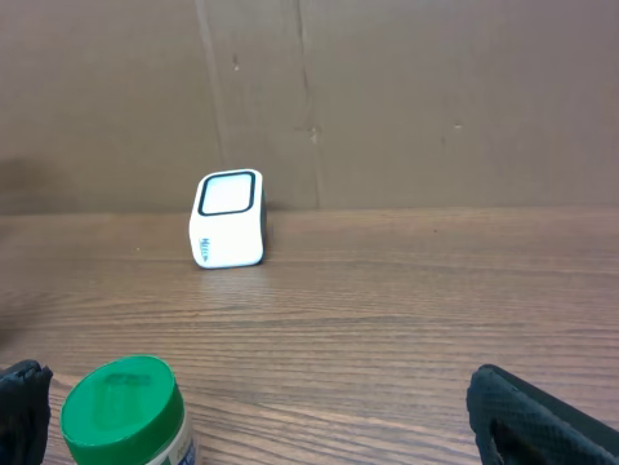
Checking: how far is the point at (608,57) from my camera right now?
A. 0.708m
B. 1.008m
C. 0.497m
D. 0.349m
C. 0.497m
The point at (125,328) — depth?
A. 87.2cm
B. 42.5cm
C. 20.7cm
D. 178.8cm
B. 42.5cm
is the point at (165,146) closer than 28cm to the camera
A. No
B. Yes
A. No
